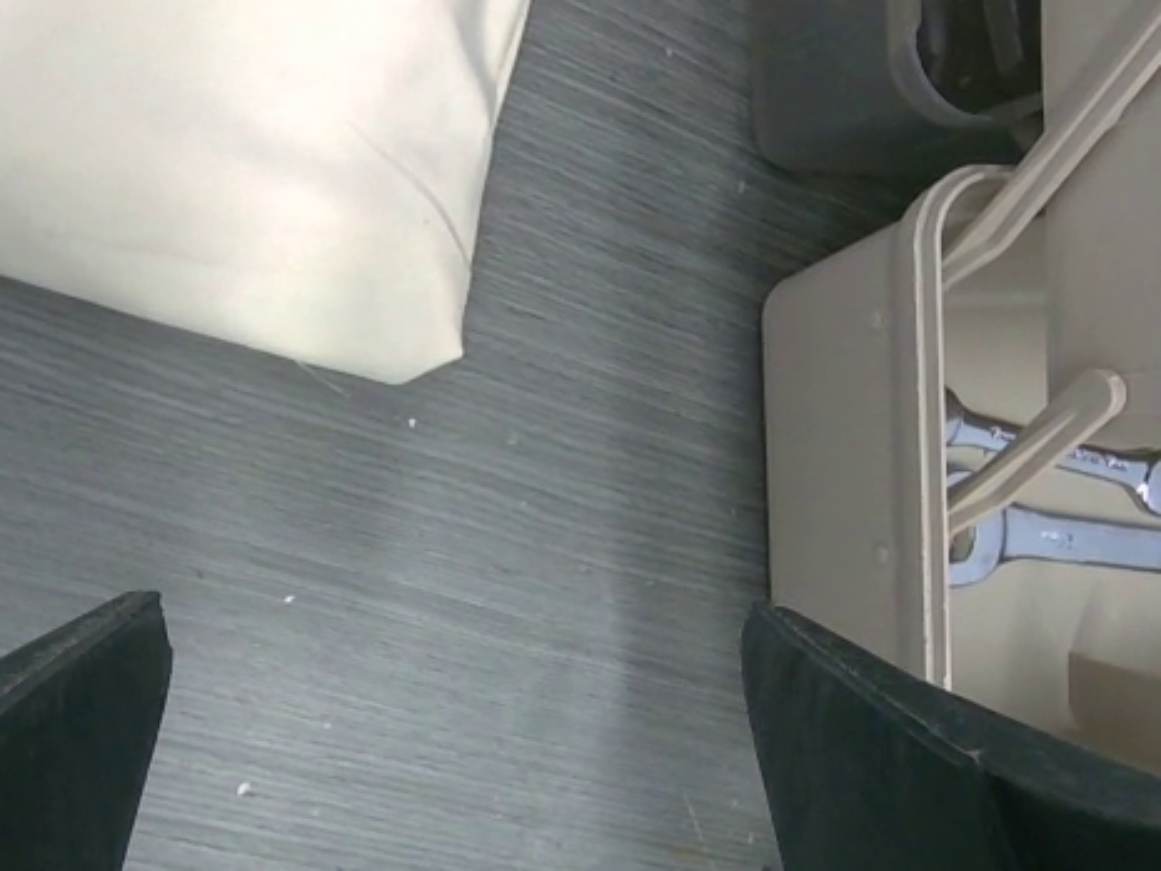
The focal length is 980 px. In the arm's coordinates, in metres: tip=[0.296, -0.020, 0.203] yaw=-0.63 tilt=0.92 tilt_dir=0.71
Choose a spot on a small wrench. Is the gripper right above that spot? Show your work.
Small wrench: at (1147, 475)
Where the gripper would land: (300, 554)
Error right in the picture: about 0.358 m
Error up in the picture: about 0.032 m
Picture right, in the arm's axes = (cos(yaw), sin(yaw)) = (cos(-0.63), sin(-0.63)) = (0.808, -0.589)
Picture up, in the arm's axes = (-sin(yaw), cos(yaw)) = (0.589, 0.808)
Move = error right * picture right + error up * picture up = 0.358 * (0.808, -0.589) + 0.032 * (0.589, 0.808) = (0.308, -0.185) m
Goal = tip + move = (0.296, -0.020) + (0.308, -0.185) = (0.604, -0.205) m
Distance to move = sqrt(0.308^2 + (-0.185)^2) = 0.359 m
Lined up (within 0.02 m)? 0.359 >= 0.02, so no
